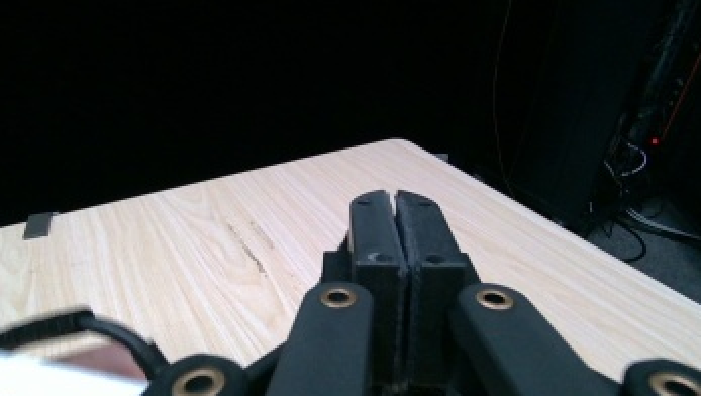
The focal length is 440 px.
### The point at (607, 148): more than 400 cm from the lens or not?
no

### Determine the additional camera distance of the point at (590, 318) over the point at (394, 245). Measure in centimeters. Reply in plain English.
Along the viewing axis, the point at (590, 318) lies beyond the point at (394, 245) by 31.3 cm.

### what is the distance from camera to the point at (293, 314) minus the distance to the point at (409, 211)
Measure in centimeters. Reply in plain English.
The camera's distance to the point at (293, 314) is greater than its distance to the point at (409, 211) by 28.3 cm.

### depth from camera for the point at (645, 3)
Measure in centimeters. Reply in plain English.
From the viewpoint of this photo, the point at (645, 3) is 124.9 cm away.

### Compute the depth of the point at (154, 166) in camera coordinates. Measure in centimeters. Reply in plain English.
The point at (154, 166) is at a depth of 106.0 cm.

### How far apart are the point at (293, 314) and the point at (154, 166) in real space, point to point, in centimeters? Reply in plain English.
In the real scene, the point at (293, 314) and the point at (154, 166) are separated by 82.3 cm, point to point.

